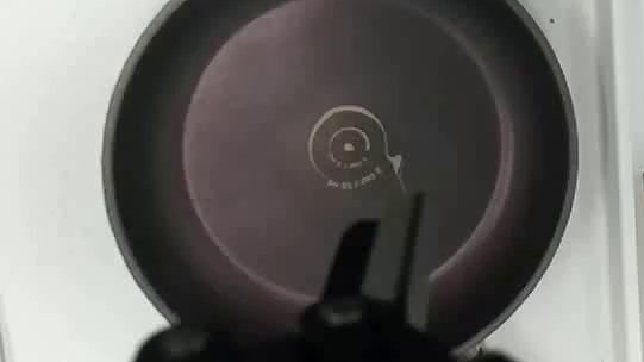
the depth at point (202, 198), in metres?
0.636 metres
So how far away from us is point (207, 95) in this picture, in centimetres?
61.7 centimetres
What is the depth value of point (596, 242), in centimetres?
64.5 centimetres
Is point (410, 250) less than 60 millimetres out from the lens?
No
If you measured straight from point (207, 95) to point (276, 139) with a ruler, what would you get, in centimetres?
5.5 centimetres
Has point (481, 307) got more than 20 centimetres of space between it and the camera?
Yes
